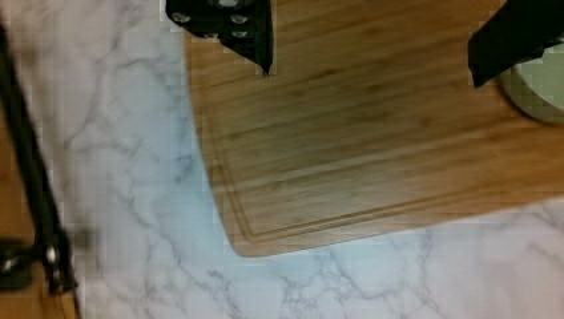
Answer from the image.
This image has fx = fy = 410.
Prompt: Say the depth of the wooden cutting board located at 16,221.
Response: 39.1 cm

